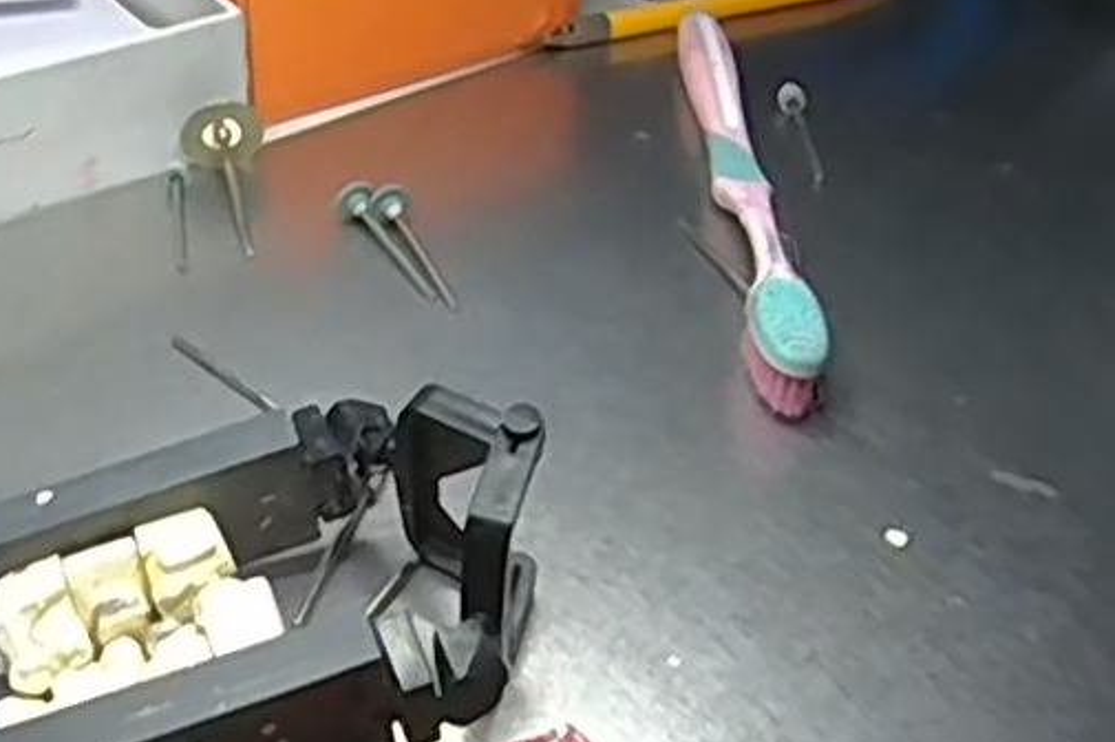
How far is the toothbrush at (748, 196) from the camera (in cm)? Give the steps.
Edges: (713, 17), (803, 419)
Actual size across the view ≈ 10.4 cm
Size in the image = √((803 − 713)² + (419 − 17)²) = 412 px
Focal length ≈ 1280 px
Depth = focal length × actual size ÷ size in the image = 1280 × 10.4 ÷ 412 = 32.3 cm
